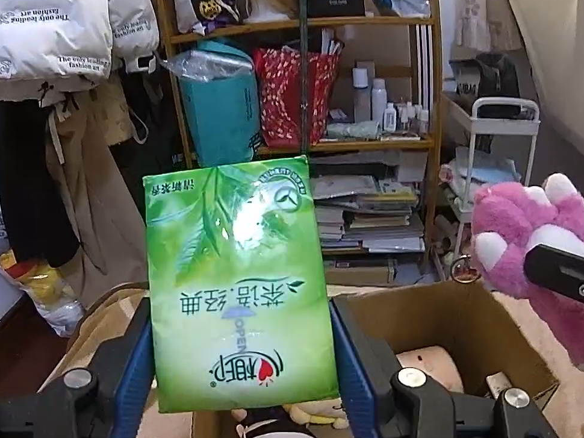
In reality, the green tissue pack at pixel x=238, y=282 is 4.9 cm wide.
Looking at the green tissue pack at pixel x=238, y=282 and the open cardboard box at pixel x=521, y=343, what sits nearer the lens is the green tissue pack.
